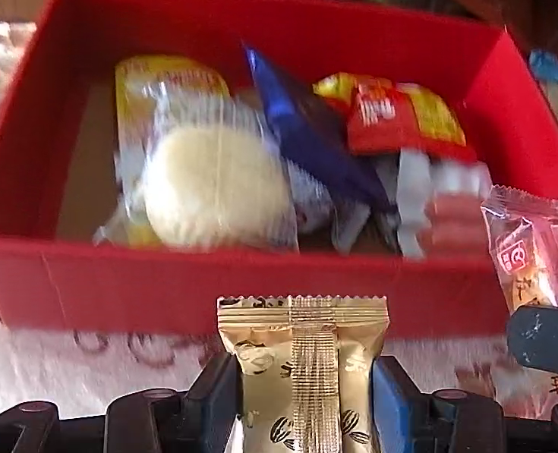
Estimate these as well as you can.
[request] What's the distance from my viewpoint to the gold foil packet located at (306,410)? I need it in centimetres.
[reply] 14
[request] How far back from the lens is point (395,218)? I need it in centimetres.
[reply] 28
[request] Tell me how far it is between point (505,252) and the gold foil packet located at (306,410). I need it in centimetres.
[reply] 8
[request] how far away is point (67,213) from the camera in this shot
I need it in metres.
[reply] 0.28
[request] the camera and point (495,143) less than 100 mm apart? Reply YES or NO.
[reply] NO.
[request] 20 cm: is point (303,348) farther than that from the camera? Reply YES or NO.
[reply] NO.
